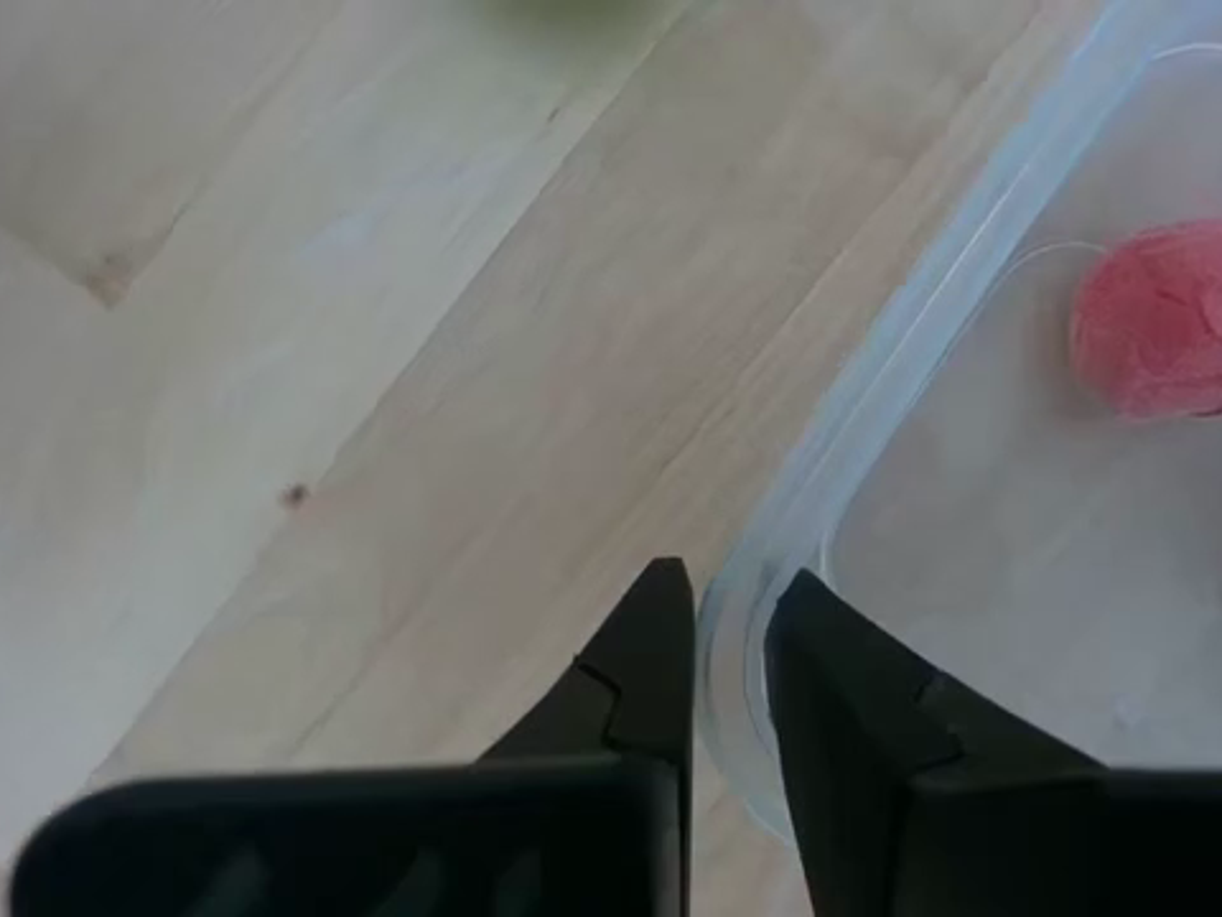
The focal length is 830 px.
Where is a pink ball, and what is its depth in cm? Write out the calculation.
Position in the image: (1187, 317)
Endpoints: (1188, 222), (1188, 413)
Size in the image = 413 - 222 = 191 px
Actual size ≈ 2.9 cm
Depth = focal length * actual size / size in the image = 830 * 2.9 / 191 = 12.6 cm
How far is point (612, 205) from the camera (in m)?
0.142
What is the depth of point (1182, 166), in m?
0.139
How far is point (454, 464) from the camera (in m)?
0.146
